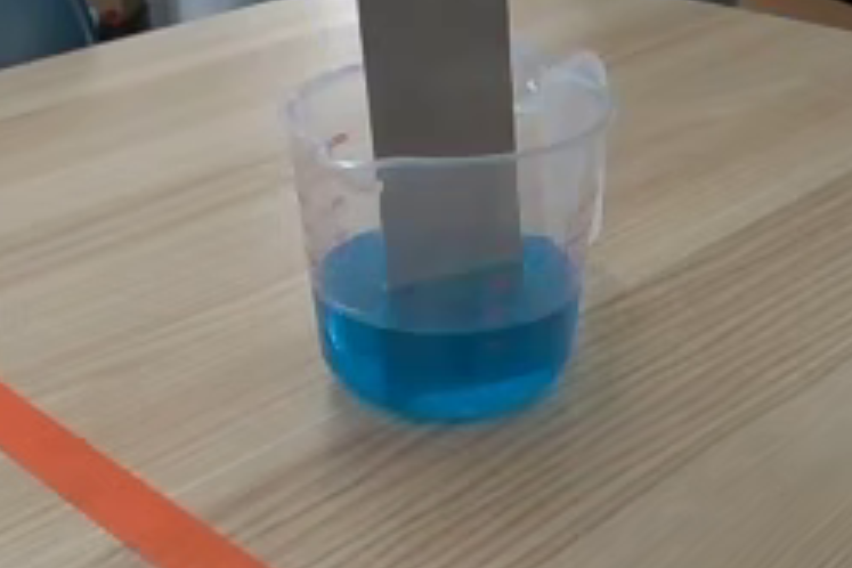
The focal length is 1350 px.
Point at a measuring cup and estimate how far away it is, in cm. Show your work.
Pixel: (446, 326)
Edge pixels: (309, 252), (595, 230)
Apparent span = sqrt((595 - 309)^2 + (252 - 230)^2) = 287 px
Actual span ≈ 8.0 cm
Depth = focal length * actual span / apparent span = 1350 * 8.0 / 287 = 37.6 cm
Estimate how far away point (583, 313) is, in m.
0.451
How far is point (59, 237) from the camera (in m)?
0.515
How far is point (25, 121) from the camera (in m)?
0.641
